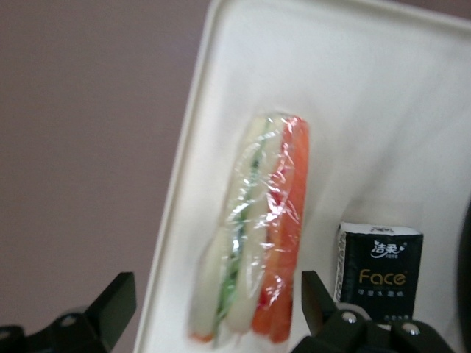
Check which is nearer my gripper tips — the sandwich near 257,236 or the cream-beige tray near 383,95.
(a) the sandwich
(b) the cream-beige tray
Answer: (a)
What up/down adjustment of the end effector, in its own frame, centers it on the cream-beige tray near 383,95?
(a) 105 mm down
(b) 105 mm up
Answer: (b)
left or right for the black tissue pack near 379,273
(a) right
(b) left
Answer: (a)
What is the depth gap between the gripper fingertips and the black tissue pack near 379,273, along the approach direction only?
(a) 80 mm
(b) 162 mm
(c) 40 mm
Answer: (c)
